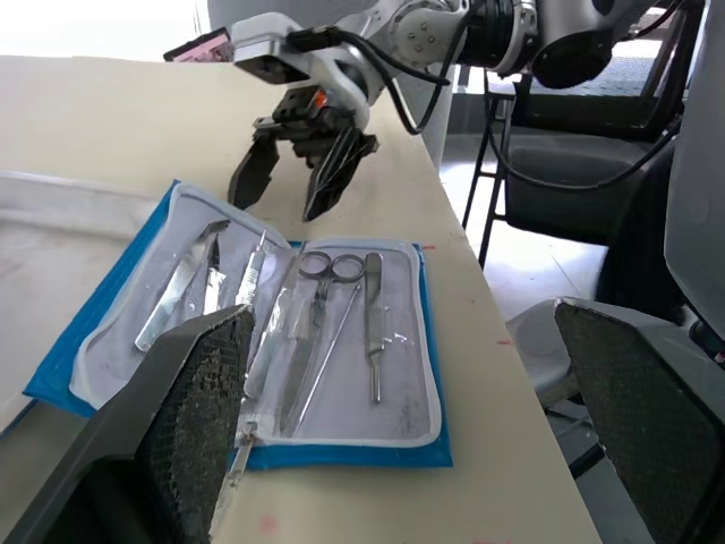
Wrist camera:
Query: Which is the closer of the two, the surface at 382,238 or the surface at 580,381?
(A) the surface at 580,381
(B) the surface at 382,238
Result: A
Query: Which is the closer of the two, the surface at 187,339 or the surface at 27,234?
(A) the surface at 187,339
(B) the surface at 27,234
Result: A
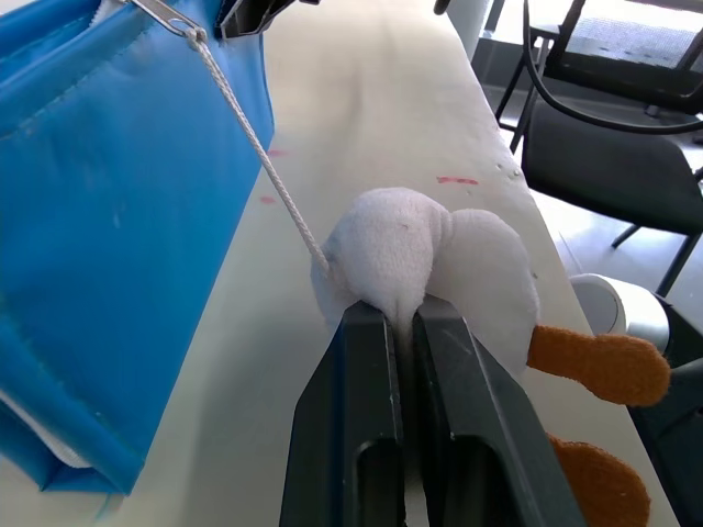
Query: Which is the closer of the two, the surface at 392,94 or the surface at 46,450?
(A) the surface at 46,450
(B) the surface at 392,94
Result: A
Query: Which is the closer of the two, the surface at 63,254 or the surface at 147,448?
(A) the surface at 147,448
(B) the surface at 63,254
Result: B
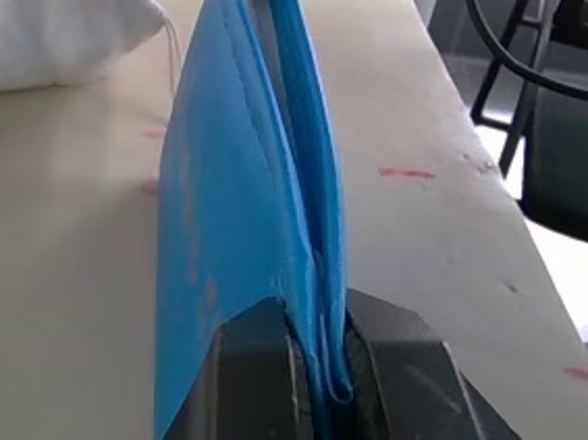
Query: Which is the closer of the two, the surface at 146,88 or the surface at 79,152?
(A) the surface at 146,88
(B) the surface at 79,152
Result: B
Query: Which is the closer of the two, the surface at 449,393 or the surface at 456,123?
(A) the surface at 456,123
(B) the surface at 449,393
Result: B
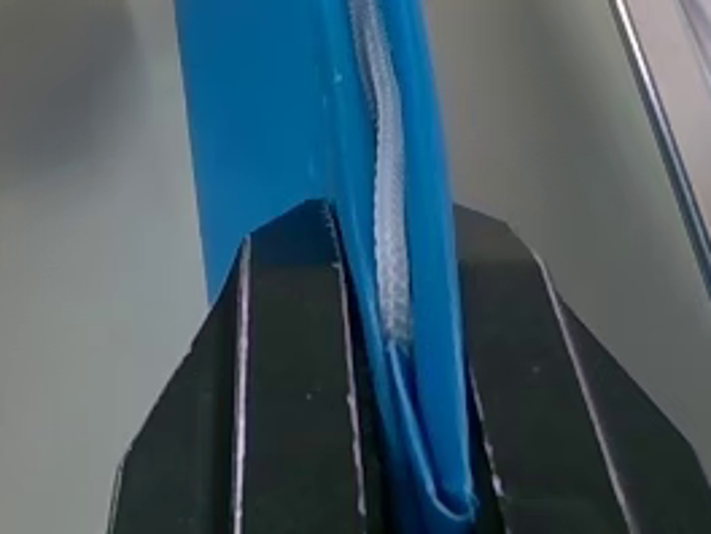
Query: Which is the closer of the two, the surface at 636,413 or the surface at 537,60?
(A) the surface at 537,60
(B) the surface at 636,413
Result: B
Query: Which is the closer of the two, the surface at 706,200 or the surface at 558,341?
(A) the surface at 706,200
(B) the surface at 558,341
Result: B
